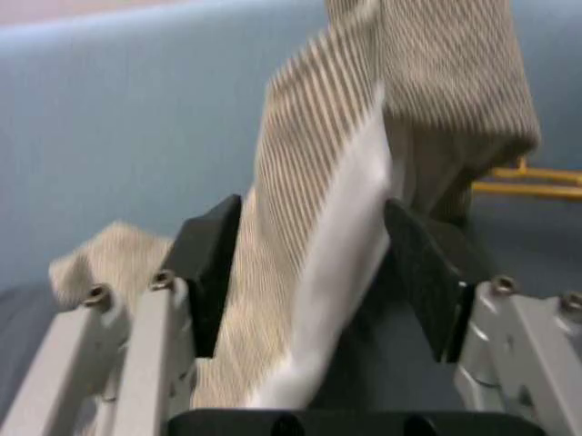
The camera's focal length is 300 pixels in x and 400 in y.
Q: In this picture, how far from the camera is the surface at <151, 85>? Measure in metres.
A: approximately 0.562 metres
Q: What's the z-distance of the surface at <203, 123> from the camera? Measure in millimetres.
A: approximately 599 millimetres
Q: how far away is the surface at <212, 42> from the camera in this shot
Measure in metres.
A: approximately 0.566 metres
